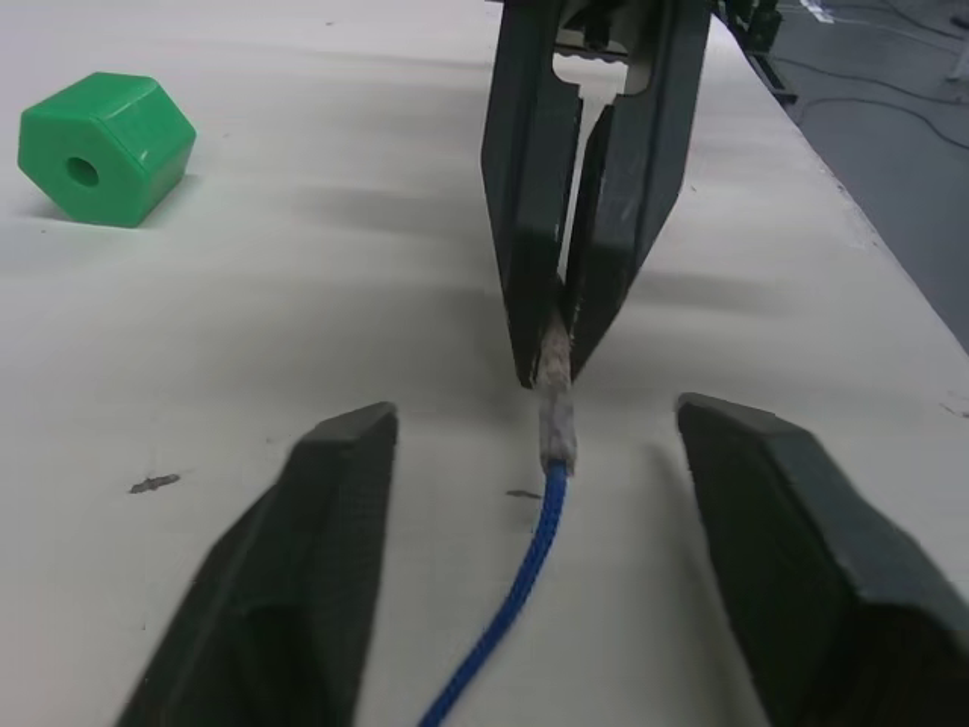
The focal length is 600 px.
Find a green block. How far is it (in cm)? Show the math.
Position in the image: (106, 147)
Edges: (51, 197), (160, 88)
Span in pixels = sqrt((160 - 51)^2 + (197 - 88)^2) = 154 px
Physical span ≈ 3.9 cm
Depth = focal length * physical span / span in pixels = 600 * 3.9 / 154 = 15.2 cm
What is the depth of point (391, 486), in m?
0.097
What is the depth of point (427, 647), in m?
0.083
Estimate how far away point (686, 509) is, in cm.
10.0
